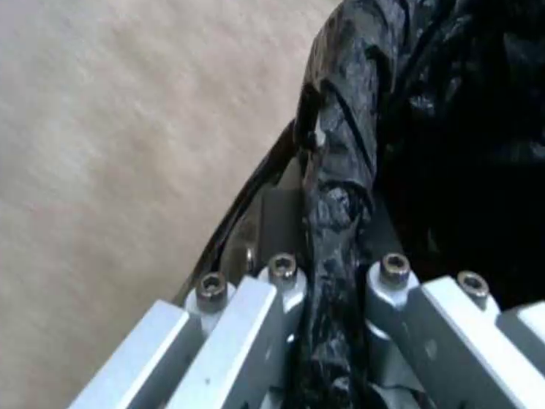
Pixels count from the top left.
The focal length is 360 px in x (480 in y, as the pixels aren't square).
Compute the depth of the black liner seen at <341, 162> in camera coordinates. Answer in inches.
4.0 inches
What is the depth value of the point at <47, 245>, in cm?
37.4 centimeters
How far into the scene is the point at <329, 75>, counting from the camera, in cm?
11.2 centimeters
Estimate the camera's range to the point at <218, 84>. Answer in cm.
60.4 centimeters
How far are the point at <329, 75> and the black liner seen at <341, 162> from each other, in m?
0.024 meters
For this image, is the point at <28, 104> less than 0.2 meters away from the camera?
nope
